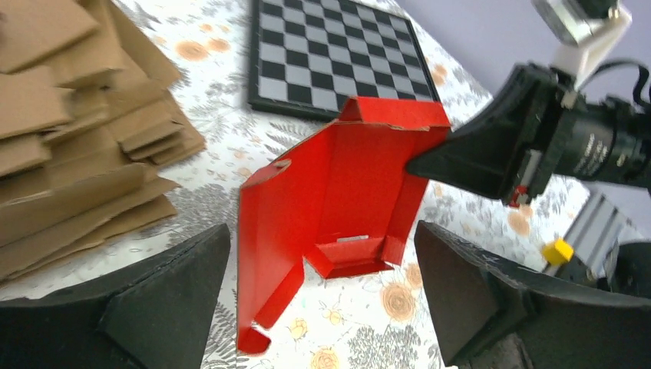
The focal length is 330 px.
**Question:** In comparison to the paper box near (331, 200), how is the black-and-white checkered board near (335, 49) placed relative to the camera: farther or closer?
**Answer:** Farther.

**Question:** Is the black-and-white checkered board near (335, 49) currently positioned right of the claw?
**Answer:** Yes.

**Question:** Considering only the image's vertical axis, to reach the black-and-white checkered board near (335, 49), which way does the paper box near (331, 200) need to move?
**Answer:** Up.

